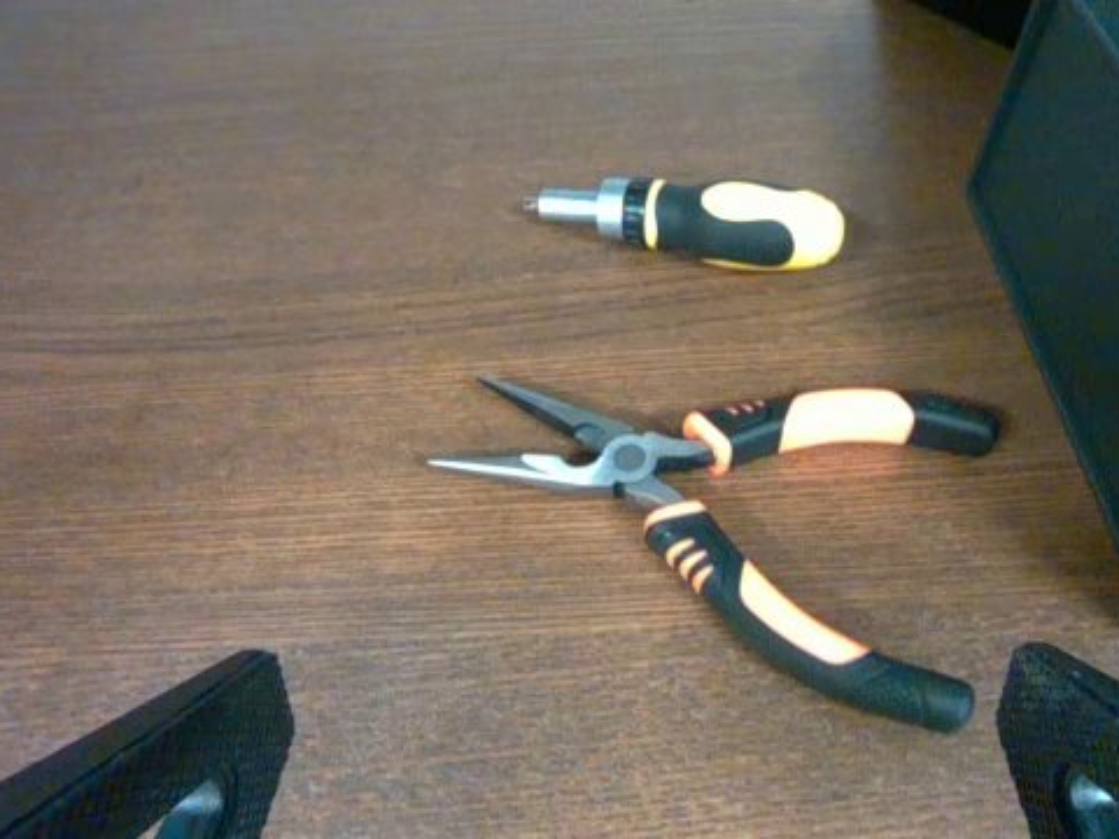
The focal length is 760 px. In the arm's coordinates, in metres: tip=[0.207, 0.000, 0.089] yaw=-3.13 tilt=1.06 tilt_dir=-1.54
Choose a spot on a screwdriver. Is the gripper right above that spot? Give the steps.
Screwdriver: pixel (749, 224)
Where the gripper would land: (661, 805)
Error right in the picture ≈ 0.030 m
Error up in the picture ≈ 0.170 m
Picture right, in the arm's axes = (cos(yaw), sin(yaw)) = (cos(-3.13), sin(-3.13)) = (-1.000, -0.012)
Picture up, in the arm's axes = (-sin(yaw), cos(yaw)) = (0.012, -1.000)
Move = error right × picture right + error up × picture up = 0.030 × (-1.000, -0.012) + 0.170 × (0.012, -1.000) = (-0.028, -0.170) m
Target = tip + move = (0.207, 0.000) + (-0.028, -0.170) = (0.179, -0.170) m
Distance to move = √((-0.028)² + (-0.170)²) = 0.172 m
Lined up (within 0.02 m)? 0.172 ≥ 0.02, so no
